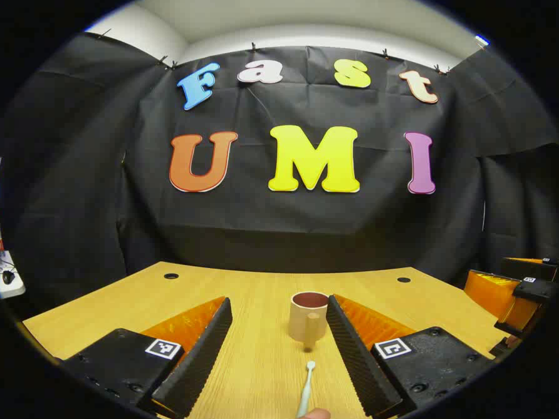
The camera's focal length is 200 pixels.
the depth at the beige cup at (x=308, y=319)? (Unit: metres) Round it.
It's 0.26 m away.
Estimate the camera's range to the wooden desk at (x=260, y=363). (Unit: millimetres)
It's 223 mm away.
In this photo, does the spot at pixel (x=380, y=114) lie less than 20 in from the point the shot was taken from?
Nope
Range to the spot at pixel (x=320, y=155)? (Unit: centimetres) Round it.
That's 71 cm.
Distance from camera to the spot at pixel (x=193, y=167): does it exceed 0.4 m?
Yep
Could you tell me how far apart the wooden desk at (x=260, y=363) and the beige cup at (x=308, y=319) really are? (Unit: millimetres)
Around 118 mm, point to point.
